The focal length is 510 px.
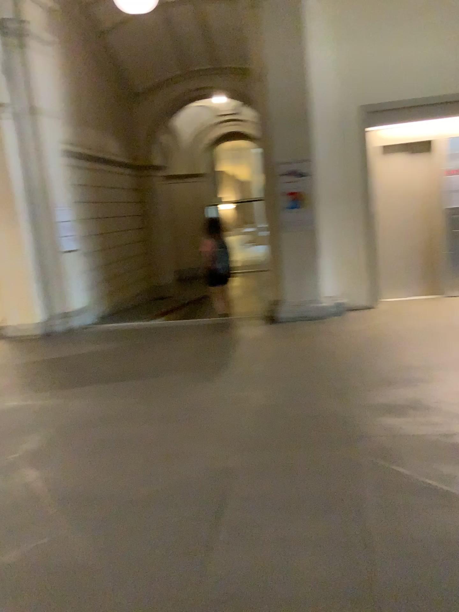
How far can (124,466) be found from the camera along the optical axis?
3.24 m

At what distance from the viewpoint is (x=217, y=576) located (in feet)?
7.19

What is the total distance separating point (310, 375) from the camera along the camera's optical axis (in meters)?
4.58

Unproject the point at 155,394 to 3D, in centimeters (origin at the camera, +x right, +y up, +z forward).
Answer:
(-65, -85, 453)

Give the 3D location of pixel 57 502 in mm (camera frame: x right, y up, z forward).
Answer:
(-973, -1153, 2895)

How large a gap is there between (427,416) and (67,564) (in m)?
2.46

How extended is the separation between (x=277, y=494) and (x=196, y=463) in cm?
64

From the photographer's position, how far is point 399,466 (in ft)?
9.54

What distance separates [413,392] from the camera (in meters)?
3.96

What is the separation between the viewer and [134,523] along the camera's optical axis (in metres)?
2.62

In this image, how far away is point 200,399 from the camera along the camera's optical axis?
4.30 metres

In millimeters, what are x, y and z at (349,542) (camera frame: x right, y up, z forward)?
(549, -1108, 2316)

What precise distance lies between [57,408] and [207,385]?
52.4 inches

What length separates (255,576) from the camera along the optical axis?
2.17 m

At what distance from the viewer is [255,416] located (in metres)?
3.82

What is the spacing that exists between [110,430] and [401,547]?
2287 millimetres

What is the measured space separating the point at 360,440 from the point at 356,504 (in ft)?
2.35
